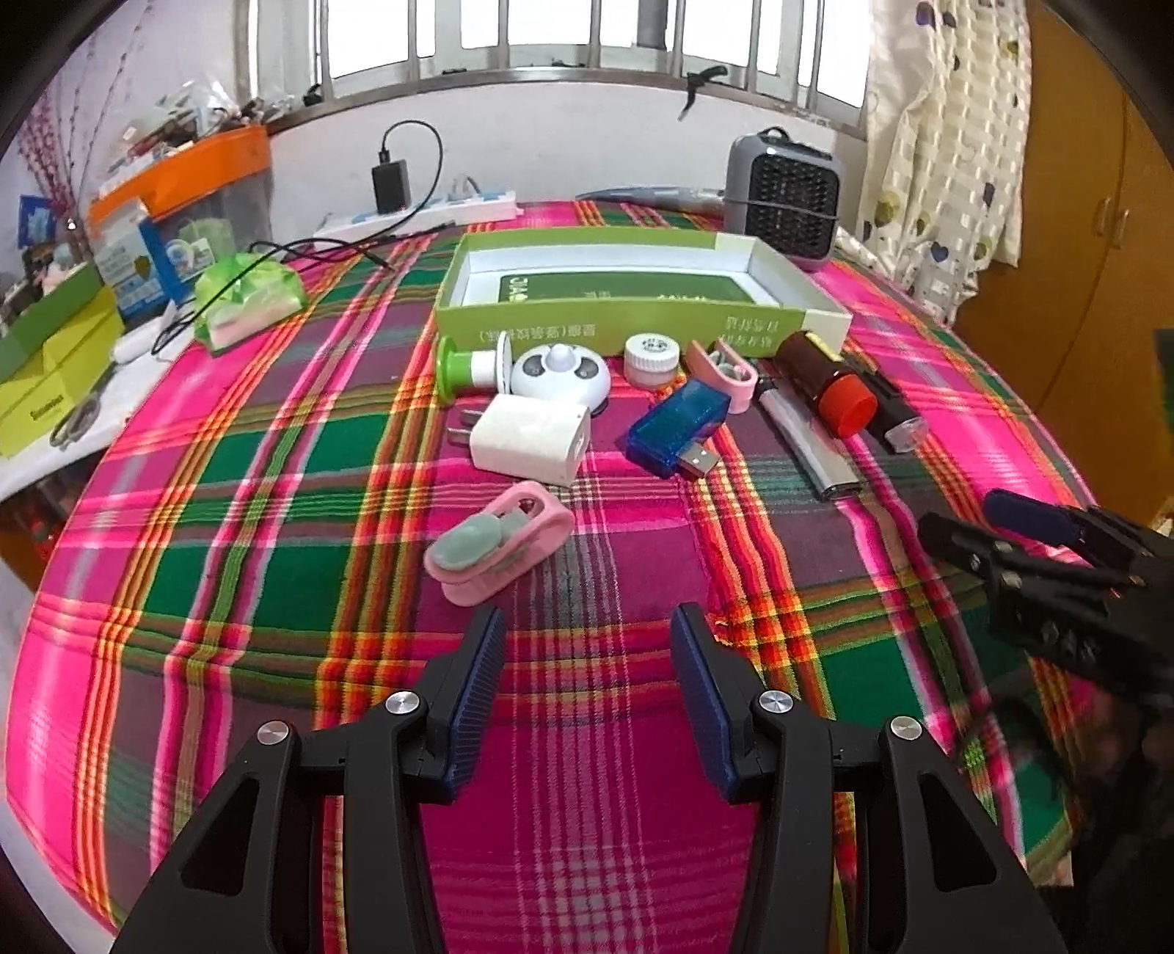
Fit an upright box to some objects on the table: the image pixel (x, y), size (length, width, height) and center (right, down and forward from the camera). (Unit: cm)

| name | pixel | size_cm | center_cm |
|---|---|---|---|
| pink nail clipper | [523, 526] | [4.5, 2.2, 2.2] | [-2.6, 2.3, 13.8] |

